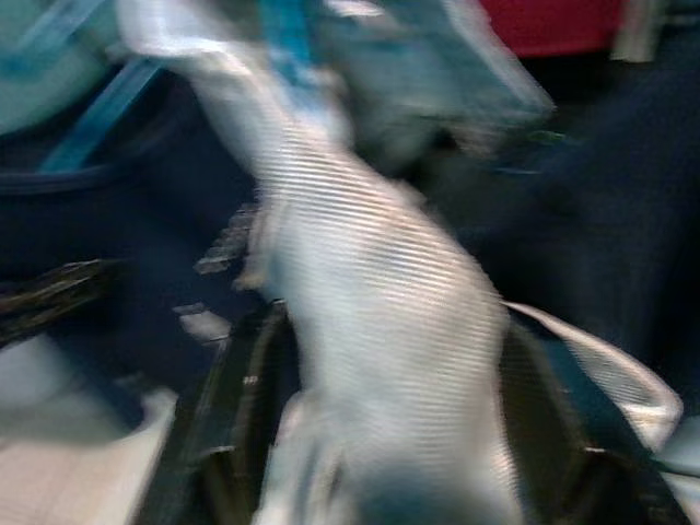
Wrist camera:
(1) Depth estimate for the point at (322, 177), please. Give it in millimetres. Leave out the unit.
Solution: 78
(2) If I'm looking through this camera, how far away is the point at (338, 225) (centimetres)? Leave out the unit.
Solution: 7.7
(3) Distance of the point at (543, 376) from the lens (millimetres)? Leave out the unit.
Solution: 75
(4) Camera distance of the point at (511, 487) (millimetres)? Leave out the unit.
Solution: 90
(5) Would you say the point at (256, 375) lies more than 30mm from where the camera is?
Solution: Yes.
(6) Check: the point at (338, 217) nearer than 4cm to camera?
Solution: No.
